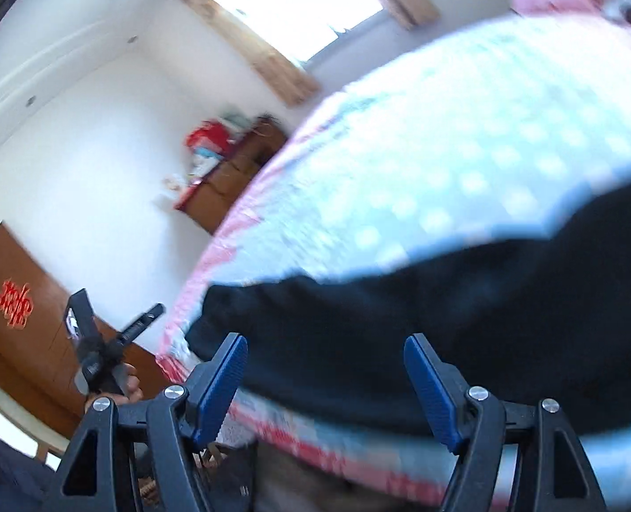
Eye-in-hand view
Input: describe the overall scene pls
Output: A tilted view of a bedroom, with a black garment lying on a bed that has a light blue and pink cover. A wooden cabinet with items on top stands by the white wall near a curtained window. A hand at the left holds a second black device, and a brown door with a red decoration is behind it.
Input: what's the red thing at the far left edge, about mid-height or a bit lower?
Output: a red character-shaped decoration on the door
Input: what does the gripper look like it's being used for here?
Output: It looks like someone is handling a dark piece of clothing on a bed, maybe to fold or tidy it.
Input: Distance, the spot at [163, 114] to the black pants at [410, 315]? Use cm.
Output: About 309.4 cm.
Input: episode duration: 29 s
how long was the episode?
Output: The episode lasted 29 s.
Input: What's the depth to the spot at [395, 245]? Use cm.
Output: About 27.8 cm.
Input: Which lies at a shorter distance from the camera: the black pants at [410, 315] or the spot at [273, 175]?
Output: The black pants at [410, 315].
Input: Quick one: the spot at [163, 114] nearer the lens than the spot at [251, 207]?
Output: No.
